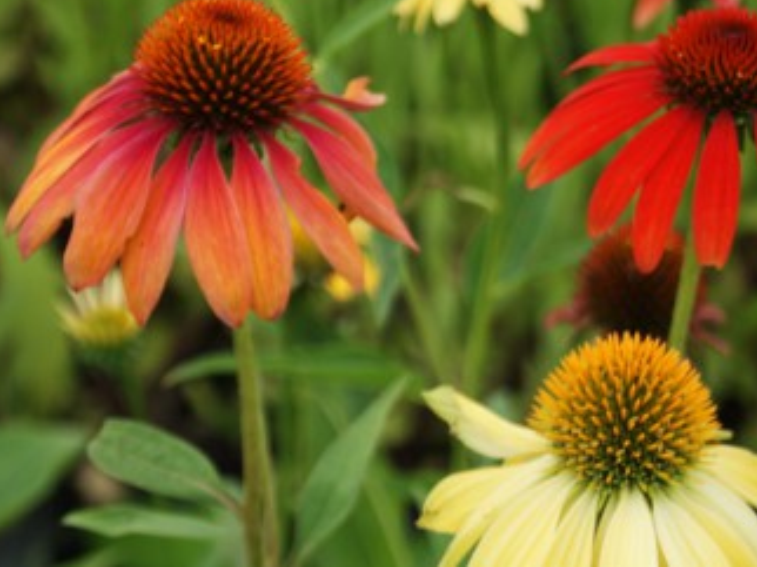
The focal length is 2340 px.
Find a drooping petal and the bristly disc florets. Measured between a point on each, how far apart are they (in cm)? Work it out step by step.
Drooping petal: at (217, 238), depth ≈ 43.7 cm
Bristly disc florets: at (626, 412), depth ≈ 43.4 cm
Gap in the image plane ≈ 8.3 cm
Depth gap = 43.7 - 43.4 = 0.3 cm
Distance = √(gap in the image plane² + depth gap²) = √(8.3² + 0.3²) = 8.3 cm
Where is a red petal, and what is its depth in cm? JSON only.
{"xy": [156, 234], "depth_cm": 44.1}
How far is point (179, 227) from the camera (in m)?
0.441
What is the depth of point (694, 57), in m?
0.488
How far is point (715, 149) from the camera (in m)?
0.476
